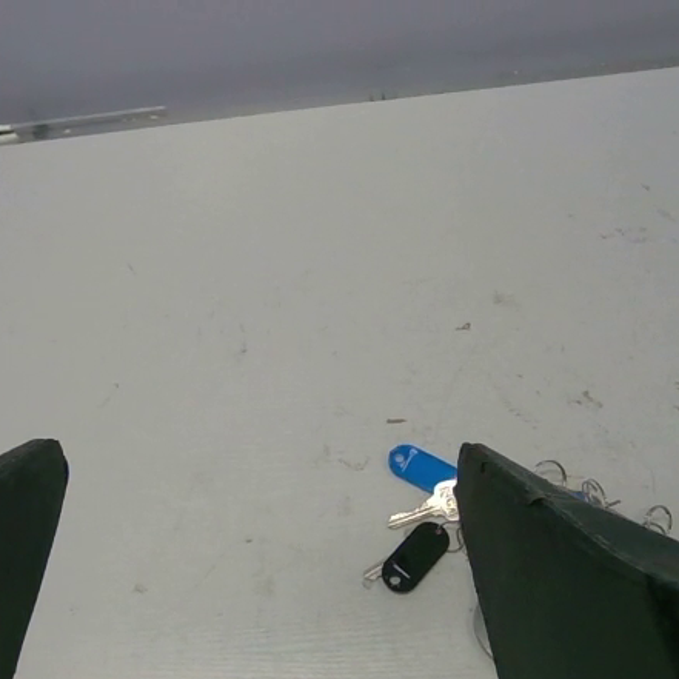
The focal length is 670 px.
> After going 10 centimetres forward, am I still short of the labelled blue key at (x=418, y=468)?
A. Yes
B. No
A
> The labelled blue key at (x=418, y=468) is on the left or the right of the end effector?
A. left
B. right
B
